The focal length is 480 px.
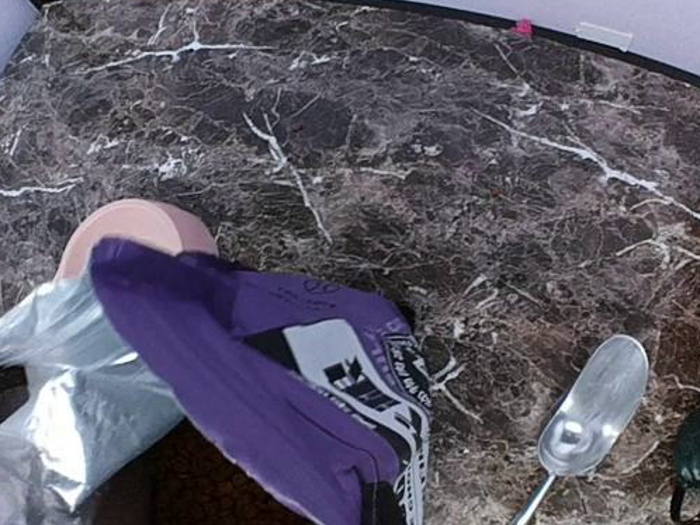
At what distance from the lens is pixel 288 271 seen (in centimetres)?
41.7

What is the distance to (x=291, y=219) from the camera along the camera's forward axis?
430 mm

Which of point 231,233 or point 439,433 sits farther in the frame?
point 231,233

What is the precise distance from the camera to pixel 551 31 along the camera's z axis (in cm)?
46.6

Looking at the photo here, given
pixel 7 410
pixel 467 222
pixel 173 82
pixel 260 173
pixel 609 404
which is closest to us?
pixel 7 410

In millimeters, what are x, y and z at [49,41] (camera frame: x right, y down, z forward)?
(-441, -322, 561)

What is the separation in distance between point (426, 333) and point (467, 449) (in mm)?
102

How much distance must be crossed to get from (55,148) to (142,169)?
0.487ft

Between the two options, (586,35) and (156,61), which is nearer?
(586,35)

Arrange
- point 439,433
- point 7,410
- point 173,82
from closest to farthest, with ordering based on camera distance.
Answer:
point 7,410 → point 439,433 → point 173,82

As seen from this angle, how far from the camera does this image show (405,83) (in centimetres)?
45.4

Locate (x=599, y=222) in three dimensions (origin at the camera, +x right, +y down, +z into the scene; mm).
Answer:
(224, -36, 392)

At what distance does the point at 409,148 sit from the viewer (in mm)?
434

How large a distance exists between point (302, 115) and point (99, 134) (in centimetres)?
24.6

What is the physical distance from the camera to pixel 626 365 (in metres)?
0.303

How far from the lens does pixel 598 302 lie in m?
0.375

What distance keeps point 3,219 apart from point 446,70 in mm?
541

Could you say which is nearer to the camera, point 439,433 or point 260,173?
point 439,433

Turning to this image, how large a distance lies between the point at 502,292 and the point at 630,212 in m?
0.148

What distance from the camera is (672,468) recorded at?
1.068ft

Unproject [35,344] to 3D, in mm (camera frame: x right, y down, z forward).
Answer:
(-94, 25, 122)

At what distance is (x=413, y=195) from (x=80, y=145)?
0.387 m

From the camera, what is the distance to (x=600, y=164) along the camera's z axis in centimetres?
40.6
